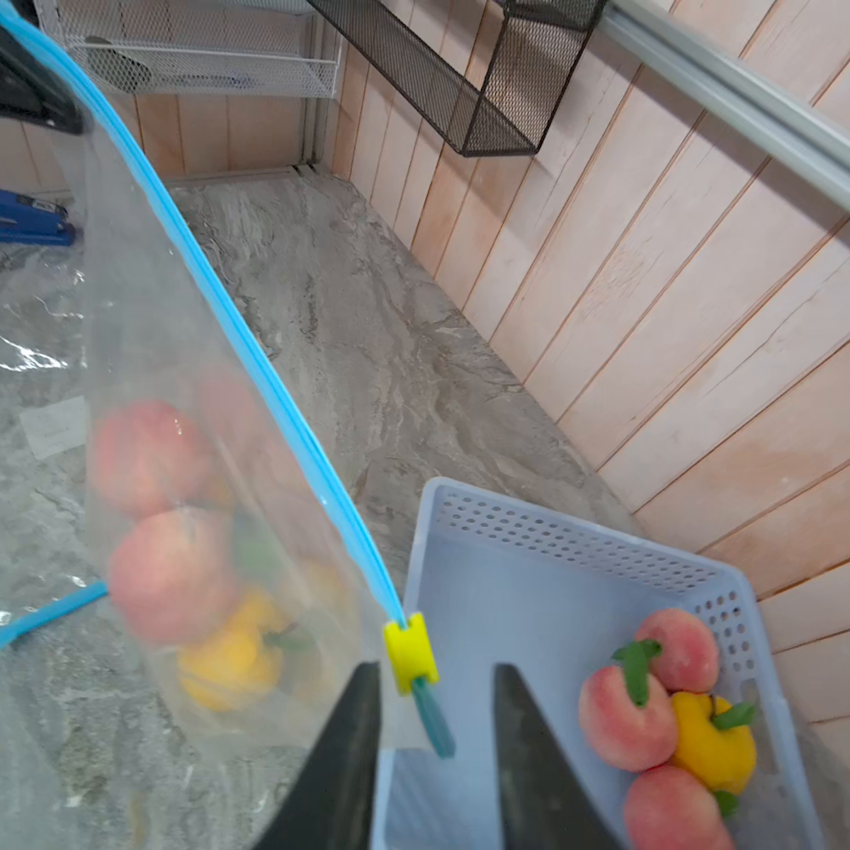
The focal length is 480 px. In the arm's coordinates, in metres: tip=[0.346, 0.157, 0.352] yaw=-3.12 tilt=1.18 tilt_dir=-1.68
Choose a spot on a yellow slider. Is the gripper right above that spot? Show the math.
Yellow slider: pixel (410, 655)
Where the gripper would land: (432, 701)
Gap right in the image ≈ -0.006 m
Gap up in the image ≈ 0.007 m
Image right, in the arm's axes = (cos(yaw), sin(yaw)) = (cos(-3.12), sin(-3.12)) = (-1.000, -0.022)
Image up, in the arm's axes = (-sin(yaw), cos(yaw)) = (0.022, -1.000)
Move = gap right × image right + gap up × image up = -0.006 × (-1.000, -0.022) + 0.007 × (0.022, -1.000) = (0.006, -0.007) m
New position = tip + move = (0.346, 0.157) + (0.006, -0.007) = (0.352, 0.150) m
Length of the move = √(0.006² + (-0.007)²) = 0.009 m
Lined up (within 0.02 m)? 0.009 < 0.02, so yes
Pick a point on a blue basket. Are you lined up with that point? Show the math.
Blue basket: pixel (564, 530)
Where the gripper would land: (432, 701)
Gap right in the image ≈ 0.199 m
Gap up in the image ≈ 0.197 m
Image right, in the arm's axes = (cos(yaw), sin(yaw)) = (cos(-3.12), sin(-3.12)) = (-1.000, -0.022)
Image up, in the arm's axes = (-sin(yaw), cos(yaw)) = (0.022, -1.000)
Move = gap right × image right + gap up × image up = 0.199 × (-1.000, -0.022) + 0.197 × (0.022, -1.000) = (-0.195, -0.201) m
New position = tip + move = (0.346, 0.157) + (-0.195, -0.201) = (0.151, -0.044) m
Length of the move = √((-0.195)² + (-0.201)²) = 0.280 m
Lined up (within 0.02 m)? 0.280 ≥ 0.02, so no
